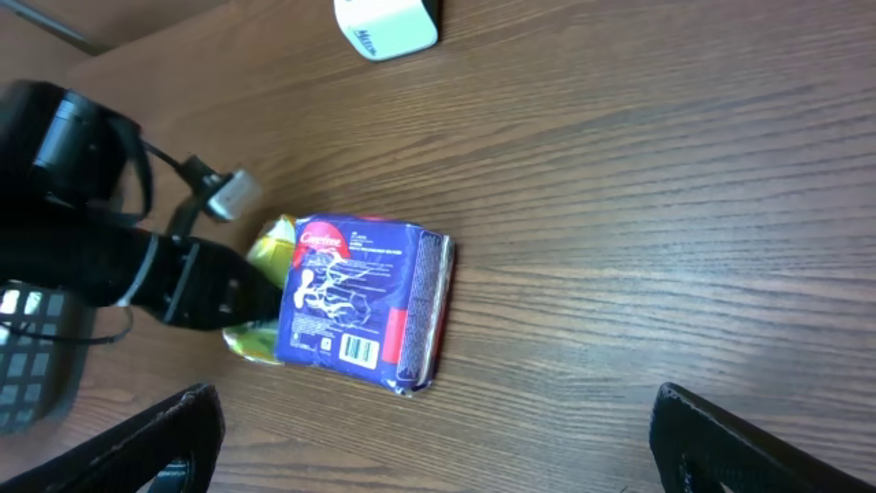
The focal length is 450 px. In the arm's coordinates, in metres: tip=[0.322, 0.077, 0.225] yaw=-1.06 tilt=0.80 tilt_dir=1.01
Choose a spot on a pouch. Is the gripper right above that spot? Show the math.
Pouch: at (268, 252)
Going straight down, the gripper lands at: (590, 374)
Offset right in the image ≈ -0.260 m
Offset up in the image ≈ 0.100 m
Image right, in the arm's axes = (cos(yaw), sin(yaw)) = (cos(-1.06), sin(-1.06)) = (0.489, -0.872)
Image up, in the arm's axes = (-sin(yaw), cos(yaw)) = (0.872, 0.489)
Move = offset right × image right + offset up × image up = -0.260 × (0.489, -0.872) + 0.100 × (0.872, 0.489) = (-0.040, 0.276) m
Target = tip + move = (0.322, 0.077) + (-0.040, 0.276) = (0.282, 0.353) m
Distance to move = √((-0.040)² + 0.276²) = 0.279 m
Lined up (within 0.02 m)? 0.279 ≥ 0.02, so no
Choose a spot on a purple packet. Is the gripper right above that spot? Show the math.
Purple packet: at (359, 301)
Going straight down, the gripper lands at: (590, 374)
Offset right in the image ≈ -0.152 m
Offset up in the image ≈ 0.050 m
Image right, in the arm's axes = (cos(yaw), sin(yaw)) = (cos(-1.06), sin(-1.06)) = (0.489, -0.872)
Image up, in the arm's axes = (-sin(yaw), cos(yaw)) = (0.872, 0.489)
Move = offset right × image right + offset up × image up = -0.152 × (0.489, -0.872) + 0.050 × (0.872, 0.489) = (-0.031, 0.157) m
Target = tip + move = (0.322, 0.077) + (-0.031, 0.157) = (0.291, 0.234) m
Distance to move = √((-0.031)² + 0.157²) = 0.160 m
Lined up (within 0.02 m)? 0.160 ≥ 0.02, so no
